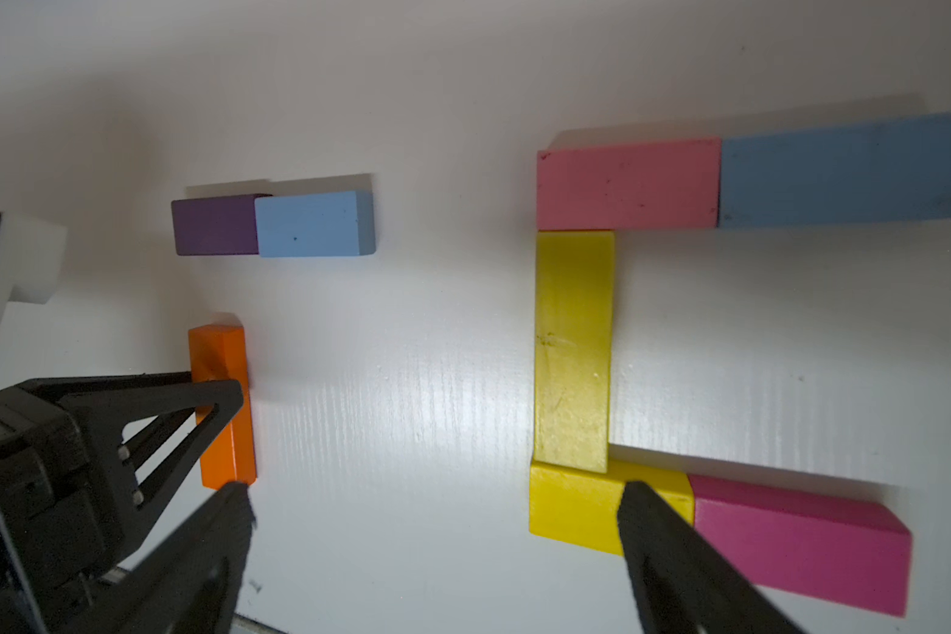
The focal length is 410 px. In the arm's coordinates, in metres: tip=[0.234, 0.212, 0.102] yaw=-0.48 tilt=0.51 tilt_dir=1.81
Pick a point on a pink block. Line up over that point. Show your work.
Pink block: at (819, 546)
Where the gripper would land: (503, 381)
Error right in the image ≈ 0.112 m
Error up in the image ≈ -0.039 m
Image right, in the arm's axes = (cos(yaw), sin(yaw)) = (cos(-0.48), sin(-0.48)) = (0.887, -0.462)
Image up, in the arm's axes = (-sin(yaw), cos(yaw)) = (0.462, 0.887)
Move = error right · image right + error up · image up = 0.112 · (0.887, -0.462) + (-0.039) · (0.462, 0.887) = (0.081, -0.086) m
Goal = tip + move = (0.234, 0.212) + (0.081, -0.086) = (0.315, 0.126) m
Distance to move = √(0.081² + (-0.086)²) = 0.118 m
Already lined up (within 0.02 m)? 0.118 ≥ 0.02, so no
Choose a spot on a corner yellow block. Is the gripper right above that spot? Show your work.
Corner yellow block: at (575, 498)
Where the gripper would land: (503, 381)
Error right in the image ≈ 0.033 m
Error up in the image ≈ -0.037 m
Image right, in the arm's axes = (cos(yaw), sin(yaw)) = (cos(-0.48), sin(-0.48)) = (0.887, -0.462)
Image up, in the arm's axes = (-sin(yaw), cos(yaw)) = (0.462, 0.887)
Move = error right · image right + error up · image up = 0.033 · (0.887, -0.462) + (-0.037) · (0.462, 0.887) = (0.012, -0.048) m
Goal = tip + move = (0.234, 0.212) + (0.012, -0.048) = (0.246, 0.164) m
Distance to move = √(0.012² + (-0.048)²) = 0.049 m
Lined up (within 0.02 m)? 0.049 ≥ 0.02, so no
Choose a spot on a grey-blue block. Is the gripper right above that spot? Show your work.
Grey-blue block: at (875, 171)
Where the gripper would land: (503, 381)
Error right in the image ≈ 0.114 m
Error up in the image ≈ 0.080 m
Image right, in the arm's axes = (cos(yaw), sin(yaw)) = (cos(-0.48), sin(-0.48)) = (0.887, -0.462)
Image up, in the arm's axes = (-sin(yaw), cos(yaw)) = (0.462, 0.887)
Move = error right · image right + error up · image up = 0.114 · (0.887, -0.462) + 0.080 · (0.462, 0.887) = (0.138, 0.018) m
Goal = tip + move = (0.234, 0.212) + (0.138, 0.018) = (0.372, 0.230) m
Distance to move = √(0.138² + 0.018²) = 0.139 m
Lined up (within 0.02 m)? 0.139 ≥ 0.02, so no
